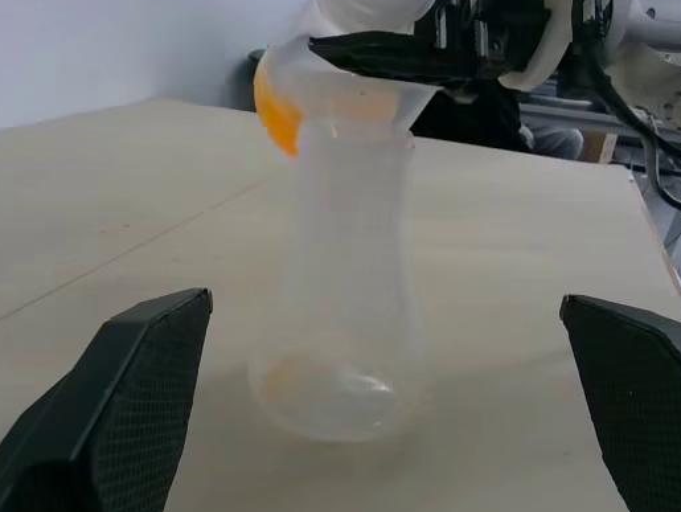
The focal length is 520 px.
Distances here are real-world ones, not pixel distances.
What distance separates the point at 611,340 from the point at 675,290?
390mm

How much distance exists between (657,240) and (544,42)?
36.3 cm

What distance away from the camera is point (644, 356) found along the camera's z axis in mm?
73

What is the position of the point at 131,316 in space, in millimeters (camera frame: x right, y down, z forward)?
(-31, 9, 79)

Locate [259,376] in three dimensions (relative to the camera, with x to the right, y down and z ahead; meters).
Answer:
(-0.040, 0.060, 0.258)

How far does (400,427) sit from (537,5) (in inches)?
7.61

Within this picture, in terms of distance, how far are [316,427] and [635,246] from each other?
1.287 ft

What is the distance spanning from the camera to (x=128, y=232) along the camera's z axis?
0.42 metres

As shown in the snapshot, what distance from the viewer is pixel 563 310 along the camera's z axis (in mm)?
103

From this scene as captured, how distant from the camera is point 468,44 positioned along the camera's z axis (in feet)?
0.73

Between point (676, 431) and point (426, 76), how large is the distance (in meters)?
0.18

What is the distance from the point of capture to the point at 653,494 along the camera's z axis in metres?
0.07

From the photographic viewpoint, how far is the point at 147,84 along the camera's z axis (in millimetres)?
825

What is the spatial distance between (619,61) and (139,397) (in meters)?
0.28

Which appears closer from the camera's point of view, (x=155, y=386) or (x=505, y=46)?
(x=155, y=386)

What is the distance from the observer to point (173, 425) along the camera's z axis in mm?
79

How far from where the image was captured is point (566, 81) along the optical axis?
0.24 m

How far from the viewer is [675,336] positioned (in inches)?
2.80

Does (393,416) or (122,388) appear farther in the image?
(393,416)

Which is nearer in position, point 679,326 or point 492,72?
point 679,326

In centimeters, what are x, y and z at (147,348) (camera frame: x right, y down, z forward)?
(-2.6, 1.3, 7.1)
